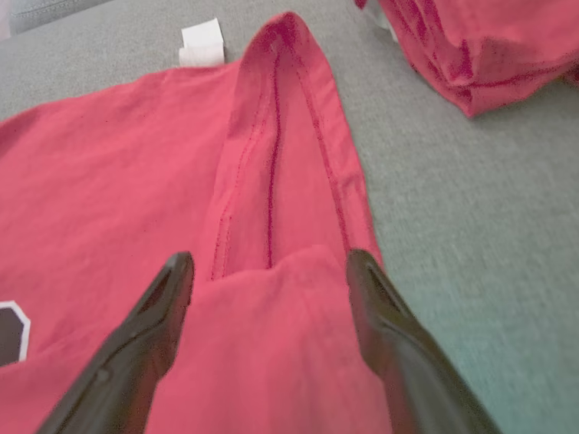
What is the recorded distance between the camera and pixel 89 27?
11.37 inches

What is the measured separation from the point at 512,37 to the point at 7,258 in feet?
0.798

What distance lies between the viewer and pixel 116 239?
16.6cm

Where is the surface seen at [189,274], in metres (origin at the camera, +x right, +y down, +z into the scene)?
(-0.027, 0.015, 0.099)

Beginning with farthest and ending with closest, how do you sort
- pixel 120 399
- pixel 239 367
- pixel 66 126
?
1. pixel 66 126
2. pixel 239 367
3. pixel 120 399

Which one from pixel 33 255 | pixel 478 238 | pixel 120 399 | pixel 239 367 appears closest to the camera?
pixel 120 399

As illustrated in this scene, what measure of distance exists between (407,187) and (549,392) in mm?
86

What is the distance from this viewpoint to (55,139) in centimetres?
20.3

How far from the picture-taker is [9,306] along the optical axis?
6.09 inches

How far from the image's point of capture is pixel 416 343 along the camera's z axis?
0.075 meters

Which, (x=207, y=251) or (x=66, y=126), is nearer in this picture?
(x=207, y=251)

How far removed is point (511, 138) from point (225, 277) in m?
0.134

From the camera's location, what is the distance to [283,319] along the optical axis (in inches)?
4.97

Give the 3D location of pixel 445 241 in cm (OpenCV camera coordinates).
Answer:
(5.9, 0.9, 14.8)

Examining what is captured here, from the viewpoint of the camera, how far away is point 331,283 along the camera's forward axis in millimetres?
132

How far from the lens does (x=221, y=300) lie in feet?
0.445

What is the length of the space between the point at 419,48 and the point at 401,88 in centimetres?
1.9

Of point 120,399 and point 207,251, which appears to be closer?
point 120,399

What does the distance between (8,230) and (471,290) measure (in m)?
0.208

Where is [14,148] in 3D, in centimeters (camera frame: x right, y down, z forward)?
(-15.4, -3.9, 20.1)

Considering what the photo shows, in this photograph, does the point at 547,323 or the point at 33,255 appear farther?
the point at 33,255

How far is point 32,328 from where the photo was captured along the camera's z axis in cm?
14.9

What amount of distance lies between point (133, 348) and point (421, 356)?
56 millimetres
